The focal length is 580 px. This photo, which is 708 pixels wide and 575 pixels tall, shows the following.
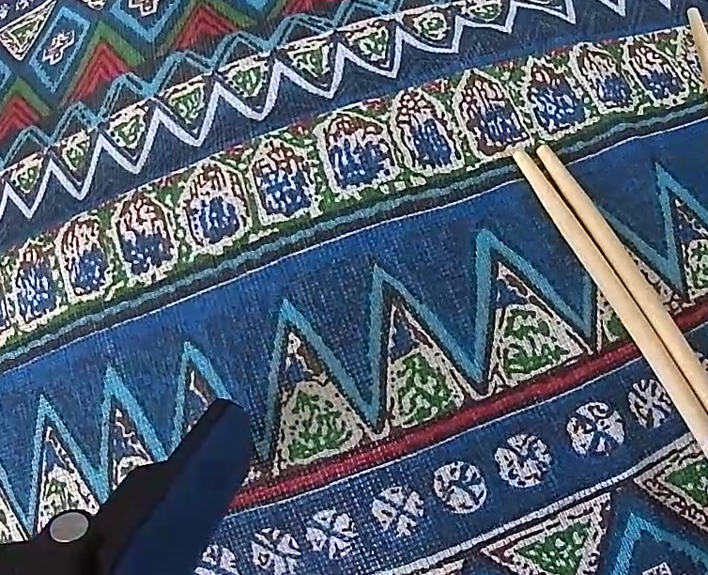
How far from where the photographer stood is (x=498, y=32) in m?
0.148

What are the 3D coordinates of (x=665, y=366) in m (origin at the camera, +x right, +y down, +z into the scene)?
(0.069, 0.019, 0.116)

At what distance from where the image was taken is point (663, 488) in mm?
108

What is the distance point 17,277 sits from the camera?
14.4 centimetres

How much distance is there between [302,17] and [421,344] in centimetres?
10.2

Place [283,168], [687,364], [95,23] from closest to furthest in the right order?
1. [687,364]
2. [283,168]
3. [95,23]

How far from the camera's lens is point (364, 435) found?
12.1 centimetres

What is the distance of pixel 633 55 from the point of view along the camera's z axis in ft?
0.464

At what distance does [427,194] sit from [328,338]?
41 mm

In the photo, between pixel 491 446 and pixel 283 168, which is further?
pixel 283 168

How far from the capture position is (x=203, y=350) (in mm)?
131

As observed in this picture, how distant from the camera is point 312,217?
13.7cm

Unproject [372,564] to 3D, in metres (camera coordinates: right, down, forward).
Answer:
(0.001, 0.058, 0.112)

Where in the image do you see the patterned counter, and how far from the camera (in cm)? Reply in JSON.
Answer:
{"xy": [204, 235], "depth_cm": 13.9}

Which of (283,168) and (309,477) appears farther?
(283,168)

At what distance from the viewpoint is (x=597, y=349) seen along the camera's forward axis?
119mm

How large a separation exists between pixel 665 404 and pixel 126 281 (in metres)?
0.131

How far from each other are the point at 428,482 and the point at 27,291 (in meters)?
0.115
